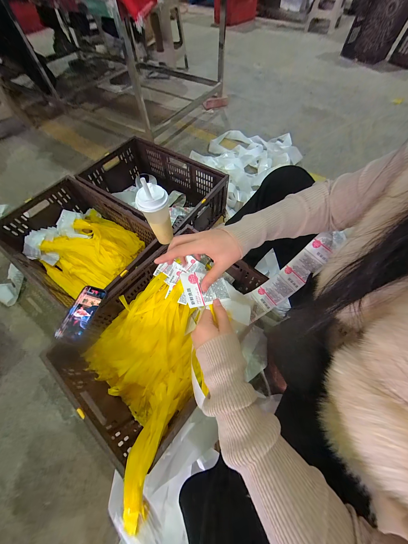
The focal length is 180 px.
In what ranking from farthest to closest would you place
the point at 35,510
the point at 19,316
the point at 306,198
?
the point at 19,316 > the point at 35,510 > the point at 306,198

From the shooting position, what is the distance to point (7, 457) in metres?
0.567

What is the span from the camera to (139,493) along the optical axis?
34.4 cm

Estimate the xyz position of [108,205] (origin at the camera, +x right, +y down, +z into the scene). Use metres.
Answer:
(-0.409, -0.285, 0.763)

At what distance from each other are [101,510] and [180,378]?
412 mm

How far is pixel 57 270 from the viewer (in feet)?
2.718

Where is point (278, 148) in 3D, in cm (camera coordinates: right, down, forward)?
(48.4, -80.1, 115.5)

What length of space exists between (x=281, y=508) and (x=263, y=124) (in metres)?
1.861

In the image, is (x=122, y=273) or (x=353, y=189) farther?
(x=122, y=273)

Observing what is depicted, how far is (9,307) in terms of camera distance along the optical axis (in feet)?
2.556

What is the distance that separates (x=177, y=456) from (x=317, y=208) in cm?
66.9

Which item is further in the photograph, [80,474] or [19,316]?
[19,316]

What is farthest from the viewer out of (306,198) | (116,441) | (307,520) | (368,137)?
(368,137)

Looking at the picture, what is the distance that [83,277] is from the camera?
2.606 feet

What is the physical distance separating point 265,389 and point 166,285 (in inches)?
20.02

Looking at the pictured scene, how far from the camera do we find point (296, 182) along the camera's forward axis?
44.8 centimetres

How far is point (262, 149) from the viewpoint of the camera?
1181mm

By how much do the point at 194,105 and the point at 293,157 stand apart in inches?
34.74

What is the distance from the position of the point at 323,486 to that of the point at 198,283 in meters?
0.264

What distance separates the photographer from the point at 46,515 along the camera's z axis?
50.6 cm

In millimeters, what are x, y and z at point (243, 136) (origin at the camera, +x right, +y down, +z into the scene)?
(290, -989, 1302)

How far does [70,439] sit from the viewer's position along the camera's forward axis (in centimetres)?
58.7

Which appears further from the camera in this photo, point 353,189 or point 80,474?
point 80,474
